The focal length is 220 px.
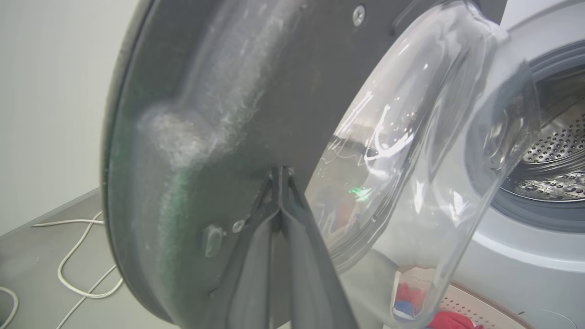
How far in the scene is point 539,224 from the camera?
0.407m

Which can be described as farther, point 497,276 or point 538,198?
point 497,276

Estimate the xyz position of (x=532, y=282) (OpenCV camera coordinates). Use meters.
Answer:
(0.513, 0.265, 0.439)

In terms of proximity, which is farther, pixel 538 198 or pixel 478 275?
pixel 478 275

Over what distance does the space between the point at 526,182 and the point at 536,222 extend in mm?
84

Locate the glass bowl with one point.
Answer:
(411,151)

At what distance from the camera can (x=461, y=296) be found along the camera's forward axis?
47.6 cm

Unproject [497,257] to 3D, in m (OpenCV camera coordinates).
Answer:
(0.444, 0.215, 0.460)

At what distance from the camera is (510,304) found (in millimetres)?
486

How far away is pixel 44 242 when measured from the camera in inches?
24.23

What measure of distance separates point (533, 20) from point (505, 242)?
42.3cm

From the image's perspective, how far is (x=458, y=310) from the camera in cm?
48.7

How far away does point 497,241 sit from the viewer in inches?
18.15

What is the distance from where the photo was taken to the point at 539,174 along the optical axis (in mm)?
393

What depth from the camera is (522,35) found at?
1.041ft

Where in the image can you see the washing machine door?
[191,114]

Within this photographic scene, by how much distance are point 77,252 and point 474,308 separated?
40.18 inches

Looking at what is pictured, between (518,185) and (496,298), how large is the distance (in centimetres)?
29.4
